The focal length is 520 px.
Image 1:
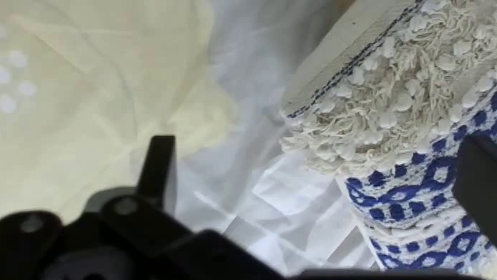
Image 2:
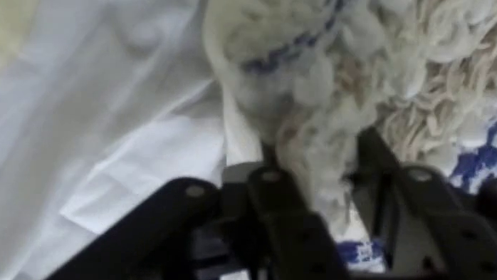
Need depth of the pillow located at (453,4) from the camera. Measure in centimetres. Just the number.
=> 15.8
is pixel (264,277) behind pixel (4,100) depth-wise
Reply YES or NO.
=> NO
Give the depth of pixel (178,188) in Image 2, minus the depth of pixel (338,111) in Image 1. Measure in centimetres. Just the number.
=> -31.5
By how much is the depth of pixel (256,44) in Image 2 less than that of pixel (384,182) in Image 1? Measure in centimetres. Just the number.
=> 37.4
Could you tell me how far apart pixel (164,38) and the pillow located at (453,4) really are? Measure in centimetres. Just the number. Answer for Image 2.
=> 10.7
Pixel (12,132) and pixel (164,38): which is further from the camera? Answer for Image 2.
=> pixel (164,38)
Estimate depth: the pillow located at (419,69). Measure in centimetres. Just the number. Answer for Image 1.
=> 44.9
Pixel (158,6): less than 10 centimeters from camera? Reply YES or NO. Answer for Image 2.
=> NO
